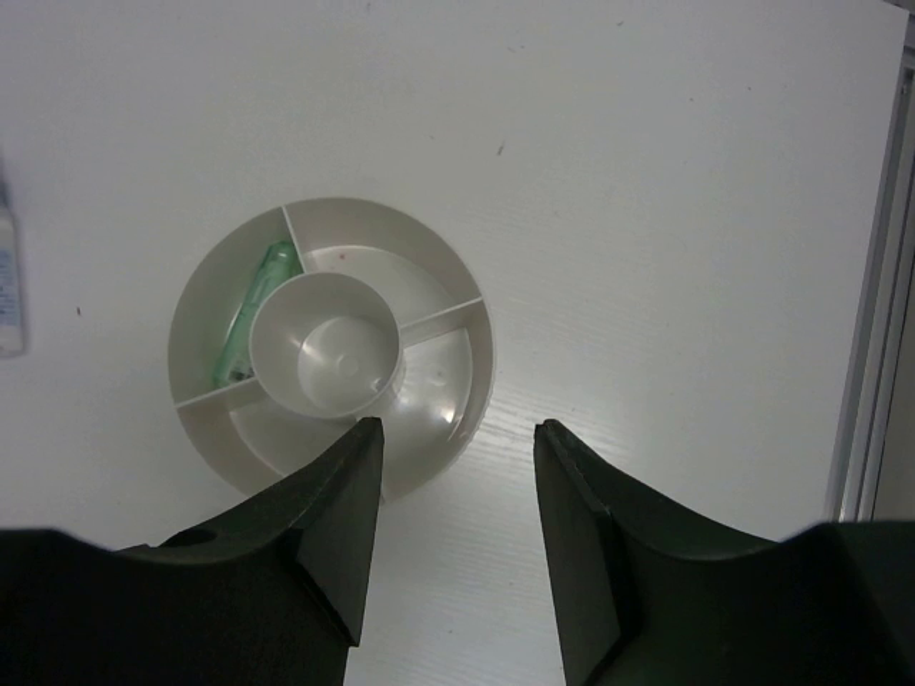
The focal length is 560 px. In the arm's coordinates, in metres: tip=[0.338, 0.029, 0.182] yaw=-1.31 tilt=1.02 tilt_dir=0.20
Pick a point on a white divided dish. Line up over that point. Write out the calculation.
White divided dish: pixel (379, 332)
Going straight down, the gripper lands at: (434, 436)
Gap right in the image ≈ -0.027 m
Gap up in the image ≈ 0.043 m
Image right, in the arm's axes = (cos(yaw), sin(yaw)) = (cos(-1.31), sin(-1.31)) = (0.258, -0.966)
Image up, in the arm's axes = (-sin(yaw), cos(yaw)) = (0.966, 0.258)
Move = gap right * image right + gap up * image up = -0.027 * (0.258, -0.966) + 0.043 * (0.966, 0.258) = (0.035, 0.037) m
Target = tip + move = (0.338, 0.029) + (0.035, 0.037) = (0.373, 0.066) m
Distance to move = sqrt(0.035^2 + 0.037^2) = 0.051 m
Already lined up (within 0.02 m)? 0.051 >= 0.02, so no
